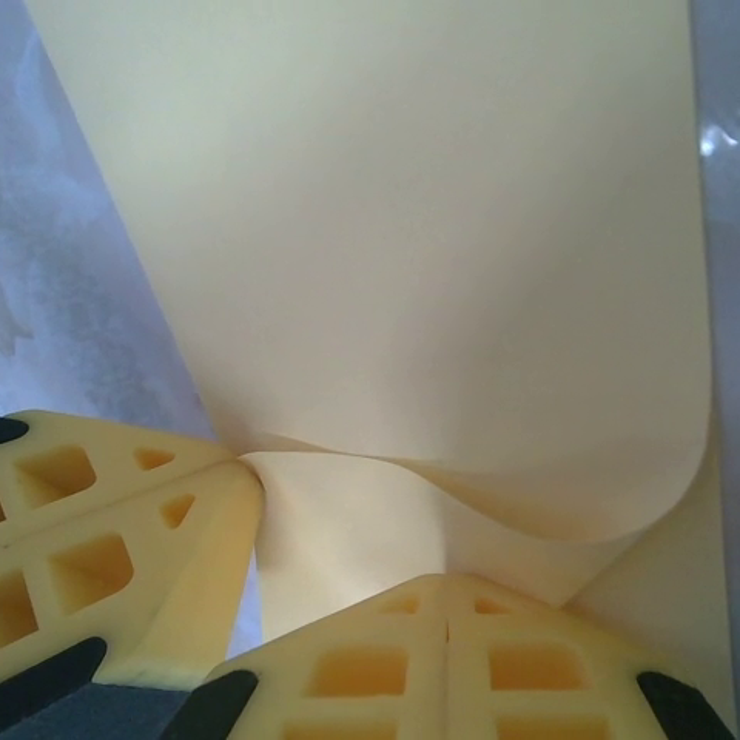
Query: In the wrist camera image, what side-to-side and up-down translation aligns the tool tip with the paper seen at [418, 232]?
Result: 4 mm to the left and 57 mm up
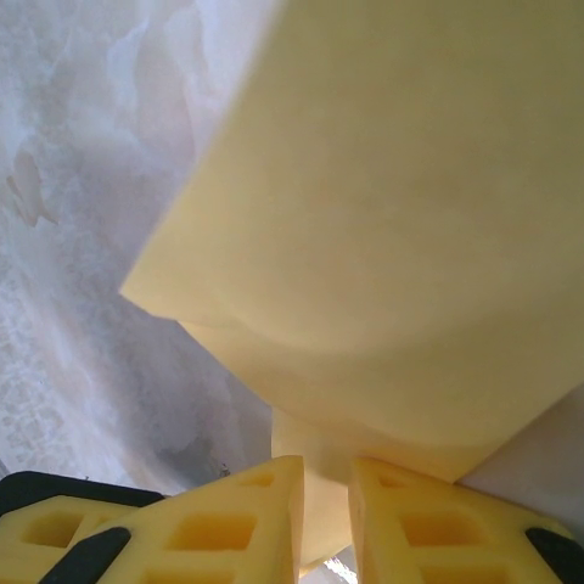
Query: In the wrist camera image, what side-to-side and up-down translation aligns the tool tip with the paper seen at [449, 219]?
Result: 15 mm to the right and 54 mm up
